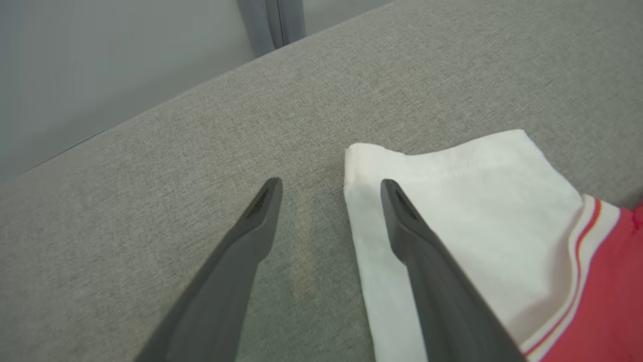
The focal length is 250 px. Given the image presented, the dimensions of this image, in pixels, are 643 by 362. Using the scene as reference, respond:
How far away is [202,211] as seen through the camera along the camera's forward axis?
130mm

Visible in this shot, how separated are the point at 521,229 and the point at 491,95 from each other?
8.9cm

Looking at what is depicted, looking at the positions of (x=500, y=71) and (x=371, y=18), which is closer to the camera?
(x=500, y=71)

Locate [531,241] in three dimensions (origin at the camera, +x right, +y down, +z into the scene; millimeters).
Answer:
(105, 35, 118)

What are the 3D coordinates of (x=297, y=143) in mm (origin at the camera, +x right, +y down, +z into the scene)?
(-14, -17, 145)

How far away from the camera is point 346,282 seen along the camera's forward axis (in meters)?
0.120

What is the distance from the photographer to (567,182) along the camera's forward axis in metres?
0.130

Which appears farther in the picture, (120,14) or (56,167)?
(120,14)

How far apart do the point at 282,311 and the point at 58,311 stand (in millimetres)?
111

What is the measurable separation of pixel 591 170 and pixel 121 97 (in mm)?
591

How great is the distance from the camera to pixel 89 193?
134mm

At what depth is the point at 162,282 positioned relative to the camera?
11.7 cm

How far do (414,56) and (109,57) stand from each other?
1.403ft

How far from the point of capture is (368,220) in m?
0.128

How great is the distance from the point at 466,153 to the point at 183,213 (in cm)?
15.9

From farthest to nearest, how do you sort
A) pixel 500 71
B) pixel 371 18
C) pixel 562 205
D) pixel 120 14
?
pixel 120 14, pixel 371 18, pixel 500 71, pixel 562 205

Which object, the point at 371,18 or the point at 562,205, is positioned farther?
the point at 371,18

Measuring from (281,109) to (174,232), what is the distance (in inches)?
3.61

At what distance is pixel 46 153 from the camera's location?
410mm

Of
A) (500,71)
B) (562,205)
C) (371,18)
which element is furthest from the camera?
(371,18)

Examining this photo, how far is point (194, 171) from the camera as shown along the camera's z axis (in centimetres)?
13.9

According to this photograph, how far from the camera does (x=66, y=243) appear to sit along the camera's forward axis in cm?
12.4

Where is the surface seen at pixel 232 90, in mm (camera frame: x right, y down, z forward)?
(-59, -55, 163)
